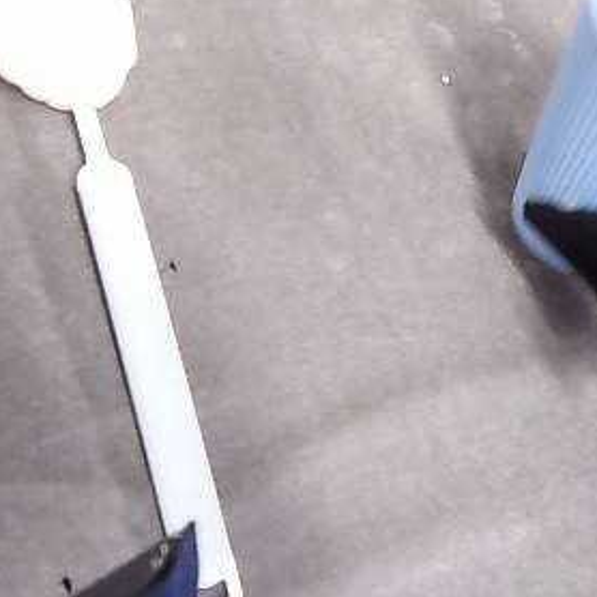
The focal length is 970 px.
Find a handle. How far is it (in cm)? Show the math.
Position in the image: (151, 359)
Edges: (132, 399), (188, 384)
Span in pixels = √((188 - 132)² + (399 - 384)²) = 58 px
Real span ≈ 1.9 cm
Depth = focal length · real span / span in pixels = 970 · 1.9 / 58 = 31.8 cm
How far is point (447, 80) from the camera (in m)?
0.46
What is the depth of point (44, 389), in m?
0.33
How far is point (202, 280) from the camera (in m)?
0.37
